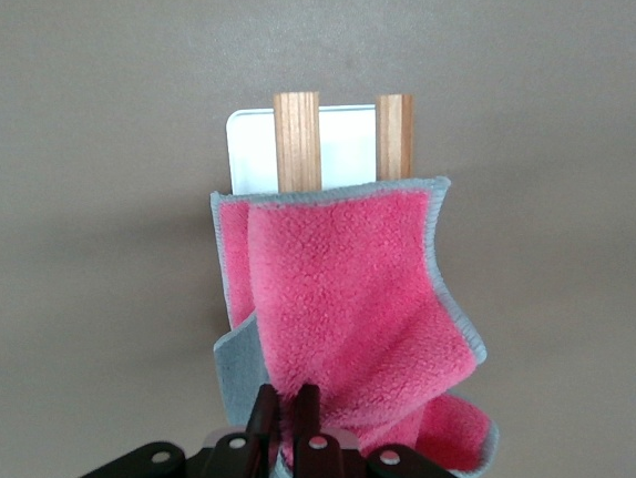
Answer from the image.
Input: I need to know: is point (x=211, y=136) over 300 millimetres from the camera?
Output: nope
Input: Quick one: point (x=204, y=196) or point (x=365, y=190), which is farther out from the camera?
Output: point (x=204, y=196)
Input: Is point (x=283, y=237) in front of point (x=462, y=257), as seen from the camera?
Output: yep
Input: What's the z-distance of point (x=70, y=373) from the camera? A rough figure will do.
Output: approx. 283 millimetres
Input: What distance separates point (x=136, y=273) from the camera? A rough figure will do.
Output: approx. 271 millimetres
